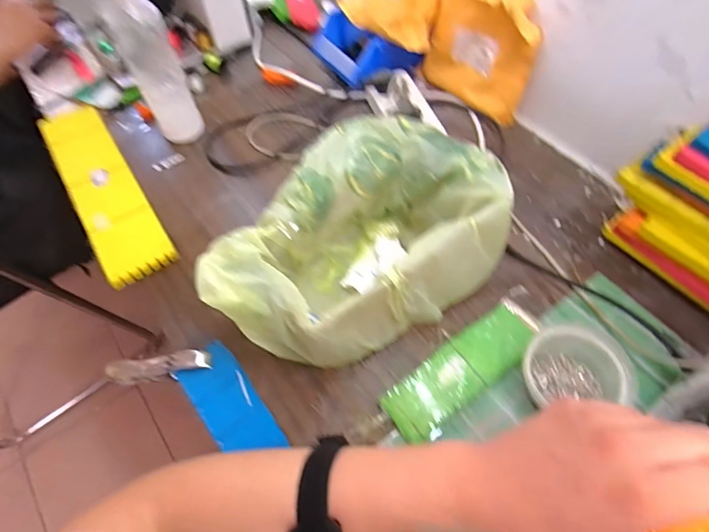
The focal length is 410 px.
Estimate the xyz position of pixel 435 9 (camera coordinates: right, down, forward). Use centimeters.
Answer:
(12.2, -38.2, 62.3)

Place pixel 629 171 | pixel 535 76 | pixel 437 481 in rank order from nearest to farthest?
pixel 437 481
pixel 629 171
pixel 535 76

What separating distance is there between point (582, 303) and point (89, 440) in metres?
1.193

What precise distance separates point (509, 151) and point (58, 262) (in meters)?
0.875

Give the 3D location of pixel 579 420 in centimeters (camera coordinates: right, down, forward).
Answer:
(13.2, 9.1, 23.4)

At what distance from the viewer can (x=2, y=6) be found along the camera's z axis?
2.247ft

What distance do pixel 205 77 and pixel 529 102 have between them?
1.760 ft

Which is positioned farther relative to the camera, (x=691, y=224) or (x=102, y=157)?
(x=102, y=157)

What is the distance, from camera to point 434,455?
0.829 feet

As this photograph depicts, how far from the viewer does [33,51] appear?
731 millimetres

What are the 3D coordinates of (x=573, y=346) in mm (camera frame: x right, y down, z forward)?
(229, 84, 419)

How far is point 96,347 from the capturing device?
1.197m

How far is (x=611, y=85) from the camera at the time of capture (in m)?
0.515

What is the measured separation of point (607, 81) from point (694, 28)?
0.099 m

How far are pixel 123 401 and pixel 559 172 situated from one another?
113.8 cm

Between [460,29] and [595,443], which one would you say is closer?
[595,443]

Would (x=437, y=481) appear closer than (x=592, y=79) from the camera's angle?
Yes

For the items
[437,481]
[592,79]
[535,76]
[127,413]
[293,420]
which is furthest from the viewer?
[127,413]

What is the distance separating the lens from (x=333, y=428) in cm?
40.1

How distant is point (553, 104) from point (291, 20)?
0.510m

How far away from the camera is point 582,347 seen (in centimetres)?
41.0

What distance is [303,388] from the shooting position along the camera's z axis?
16.64 inches

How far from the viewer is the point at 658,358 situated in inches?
16.21
